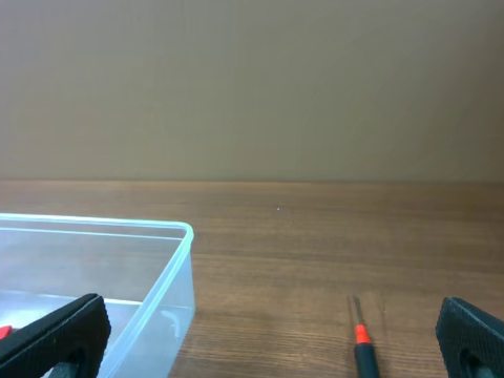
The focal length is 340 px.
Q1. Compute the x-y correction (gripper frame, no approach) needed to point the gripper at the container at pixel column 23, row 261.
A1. Left by 27.0cm, down by 15.1cm.

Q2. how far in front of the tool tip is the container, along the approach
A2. Approx. 22.2cm.

